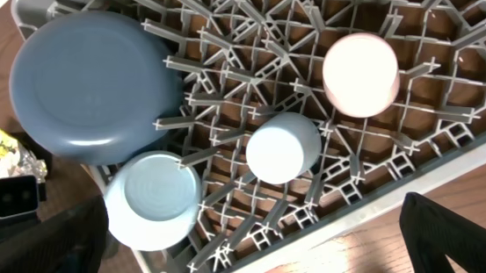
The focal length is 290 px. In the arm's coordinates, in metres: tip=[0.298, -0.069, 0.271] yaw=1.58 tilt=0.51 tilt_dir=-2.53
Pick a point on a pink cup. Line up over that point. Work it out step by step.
Pink cup: at (360, 69)
Spot straight below the gripper: (320, 143)
Error right in the image ~ 0.039 m
Error up in the image ~ 0.070 m
Image right, in the arm's axes = (cos(yaw), sin(yaw)) = (cos(1.58), sin(1.58)) = (-0.009, 1.000)
Image up, in the arm's axes = (-sin(yaw), cos(yaw)) = (-1.000, -0.009)
Move = error right * image right + error up * image up = 0.039 * (-0.009, 1.000) + 0.070 * (-1.000, -0.009) = (-0.070, 0.038) m
Target = tip + move = (0.298, -0.069) + (-0.070, 0.038) = (0.228, -0.031) m
Length of the move = sqrt((-0.070)**2 + 0.038**2) = 0.080 m
Lined up already (within 0.02 m)? 0.080 >= 0.02, so no
